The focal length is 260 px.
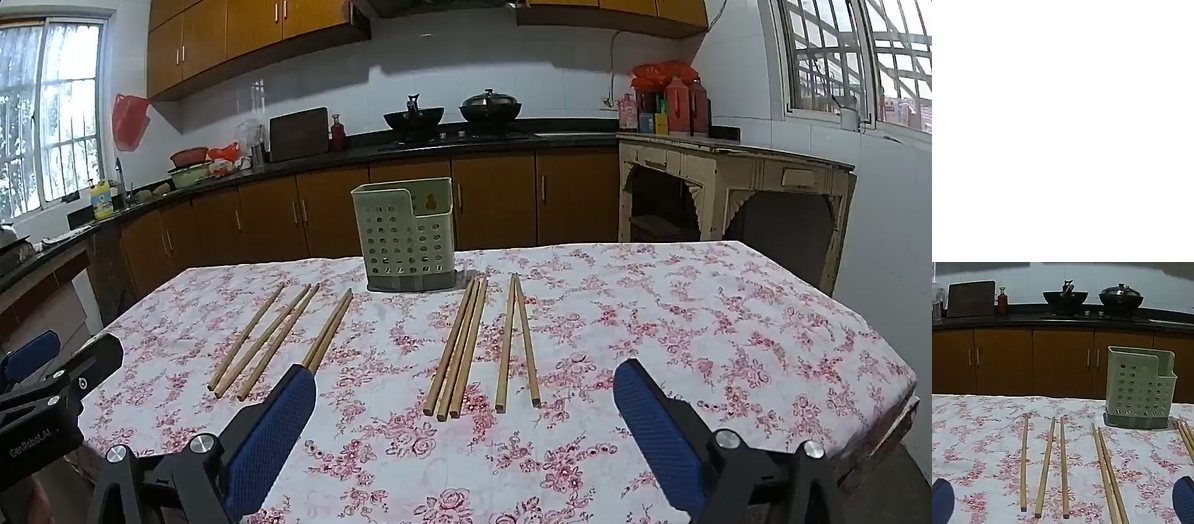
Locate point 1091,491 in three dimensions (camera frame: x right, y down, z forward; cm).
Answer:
(3.7, 12.5, 31.8)

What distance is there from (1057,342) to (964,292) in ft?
3.413

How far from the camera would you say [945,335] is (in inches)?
63.04

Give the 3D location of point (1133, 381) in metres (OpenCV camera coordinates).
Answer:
(0.128, -0.021, 0.466)

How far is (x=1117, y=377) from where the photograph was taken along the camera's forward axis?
0.470 meters

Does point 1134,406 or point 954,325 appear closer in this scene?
point 1134,406

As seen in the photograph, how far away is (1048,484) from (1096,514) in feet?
0.261

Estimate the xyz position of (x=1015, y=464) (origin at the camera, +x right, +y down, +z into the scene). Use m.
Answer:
(-0.070, 0.103, 0.370)

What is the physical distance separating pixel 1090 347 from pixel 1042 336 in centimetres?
30.3

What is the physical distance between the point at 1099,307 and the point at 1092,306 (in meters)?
0.063

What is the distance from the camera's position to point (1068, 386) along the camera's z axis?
66.84 inches

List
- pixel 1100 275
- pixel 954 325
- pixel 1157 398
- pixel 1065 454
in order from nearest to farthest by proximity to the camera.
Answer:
pixel 1065 454 → pixel 1157 398 → pixel 954 325 → pixel 1100 275

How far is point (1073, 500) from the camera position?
0.987ft

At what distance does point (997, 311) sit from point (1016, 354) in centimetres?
63.9

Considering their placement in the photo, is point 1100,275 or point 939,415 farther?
point 1100,275

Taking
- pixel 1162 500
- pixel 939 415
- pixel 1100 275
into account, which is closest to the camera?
pixel 1162 500

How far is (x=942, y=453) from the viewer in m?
0.385

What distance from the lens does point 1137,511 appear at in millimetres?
279

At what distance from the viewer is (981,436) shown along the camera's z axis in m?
0.447

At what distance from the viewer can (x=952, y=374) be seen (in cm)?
168.7

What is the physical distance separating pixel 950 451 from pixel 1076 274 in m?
1.938

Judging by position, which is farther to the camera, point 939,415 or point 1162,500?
point 939,415

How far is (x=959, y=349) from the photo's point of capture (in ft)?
5.350
